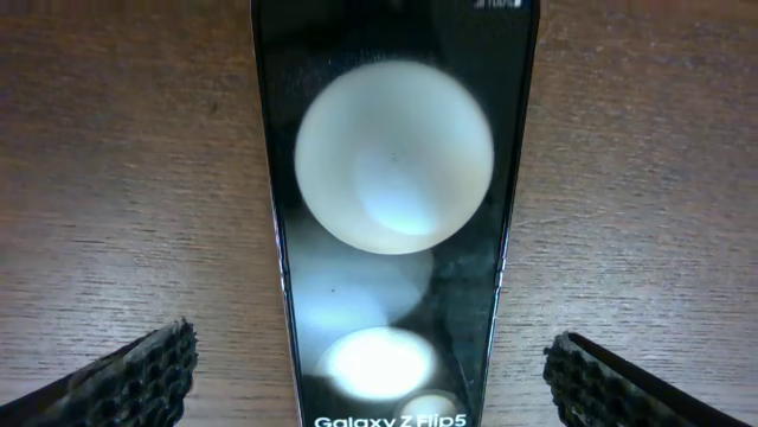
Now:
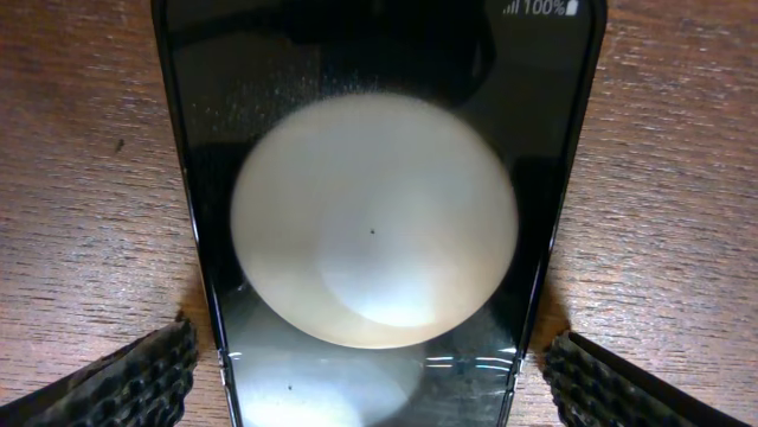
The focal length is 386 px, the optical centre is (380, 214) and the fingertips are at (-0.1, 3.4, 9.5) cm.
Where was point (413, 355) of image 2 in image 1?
[425, 260]
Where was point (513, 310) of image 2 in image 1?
[496, 220]
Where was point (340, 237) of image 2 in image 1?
[372, 166]
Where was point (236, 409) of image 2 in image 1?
[291, 313]
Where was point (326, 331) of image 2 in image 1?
[361, 242]
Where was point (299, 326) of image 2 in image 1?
[341, 239]
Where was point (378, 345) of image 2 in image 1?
[398, 251]
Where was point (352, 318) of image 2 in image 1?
[380, 229]
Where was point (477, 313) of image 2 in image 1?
[469, 223]
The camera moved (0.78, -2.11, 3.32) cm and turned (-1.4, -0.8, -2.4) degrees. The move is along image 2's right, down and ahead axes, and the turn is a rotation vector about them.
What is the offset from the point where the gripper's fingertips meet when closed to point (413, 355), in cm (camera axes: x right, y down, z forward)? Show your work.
Match in image 1: (425, 260)
Lens distortion: small
Corrected for the turn = (425, 260) rotated by (1.4, 0.8, 2.4) degrees = (429, 252)
Shift in y = 252 − 355 = -103 px
Pixels from centre = 252 − 214 = 38 px
Depth = (focal length × move down − pixels from centre × move ahead) ÷ shift = (386 × (-2.11) − 38 × 3.32) ÷ (-103) = (-814.46 − 126.16) ÷ (-103) = -940.62 ÷ (-103) = 9.1 cm
Right of the camera = (x − centre x) × depth ÷ focal length = (413 − 380) × 9.1 ÷ 386 = 0.8 cm
Down from the camera = (y − centre y) × depth ÷ focal length = (355 − 214) × 9.1 ÷ 386 = 3.3 cm
Offset = (right, down, depth) − fingertips = (0.8, 3.3, 9.1) − (-0.1, 3.4, 9.5) = (0.9, -0.1, -0.4) cm
Between the fingers? yes
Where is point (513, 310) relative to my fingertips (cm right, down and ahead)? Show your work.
Match in image 1: (496, 220)
Lens distortion: small
Corrected for the turn = (496, 220) rotated by (1.4, 0.8, 2.4) degrees = (502, 216)
Shift in y = 216 − 310 = -94 px
Pixels from centre = 216 − 214 = 2 px
Depth = (focal length × move down − pixels from centre × move ahead) ÷ shift = (386 × (-2.11) − 2 × 3.32) ÷ (-94) = (-814.46 − 6.64) ÷ (-94) = -821.1 ÷ (-94) = 8.7 cm
Right of the camera = (x − centre x) × depth ÷ focal length = (513 − 380) × 8.7 ÷ 386 = 3.0 cm
Down from the camera = (y − centre y) × depth ÷ focal length = (310 − 214) × 8.7 ÷ 386 = 2.2 cm
Offset = (right, down, depth) − fingertips = (3.0, 2.2, 8.7) − (-0.1, 3.4, 9.5) = (3.1, -1.2, -0.8) cm
Between the fingers? maybe
